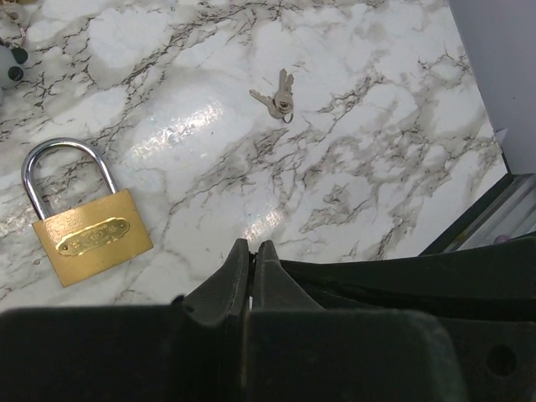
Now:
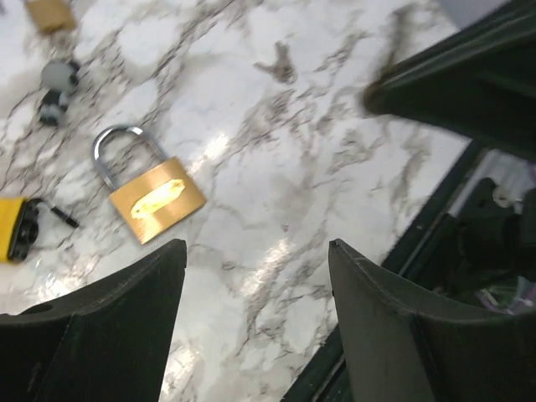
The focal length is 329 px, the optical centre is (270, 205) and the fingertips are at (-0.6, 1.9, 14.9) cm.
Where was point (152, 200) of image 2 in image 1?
[85, 238]
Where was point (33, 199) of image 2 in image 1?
out of view
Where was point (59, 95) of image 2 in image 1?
out of view
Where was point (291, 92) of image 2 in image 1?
[284, 132]
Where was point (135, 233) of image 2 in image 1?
[57, 272]
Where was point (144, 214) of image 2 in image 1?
[72, 253]
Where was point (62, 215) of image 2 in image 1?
out of view
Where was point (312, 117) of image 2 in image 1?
[300, 165]
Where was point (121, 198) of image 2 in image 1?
[47, 230]
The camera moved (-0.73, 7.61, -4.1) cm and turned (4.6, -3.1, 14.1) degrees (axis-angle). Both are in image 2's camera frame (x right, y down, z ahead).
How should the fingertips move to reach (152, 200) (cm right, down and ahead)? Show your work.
In image 1: (85, 238)
Lens distortion: small
Without the rotation = (85, 238) rotated by (-4.6, 3.1, -14.1) degrees = (121, 305)
Parallax in y = 305 − 200 = 105 px
Pixels from centre = 305 − 205 = 100 px
Depth = (focal length × move down − pixels from centre × move ahead) / parallax = (329 × 7.61 − 100 × (-4.1)) / 105 = (2503.69 − (-410)) / 105 = 2913.69 / 105 = 27.7 cm
Right of the camera = (x − centre x) × depth / focal length = (152 − 270) × 27.7 / 329 = -9.9 cm
Down from the camera = (y − centre y) × depth / focal length = (200 − 205) × 27.7 / 329 = -0.4 cm
From the fingertips = (right, down, depth) − fingertips = (-9.9, -0.4, 27.7) − (-0.6, 1.9, 14.9) = (-9.3, -2.3, 12.8) cm
Is that point where the fingertips would close? no
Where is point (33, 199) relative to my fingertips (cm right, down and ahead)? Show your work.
In image 1: out of view, so can't triangulate
Estimated depth ≈ 24.3 cm
Right of the camera ≈ -17.7 cm
Down from the camera ≈ -0.4 cm
From the fingertips = (right, down, depth) − fingertips = (-17.7, -0.4, 24.3) − (-0.6, 1.9, 14.9) = (-17.1, -2.3, 9.4) cm
Is that point where the fingertips would close? no
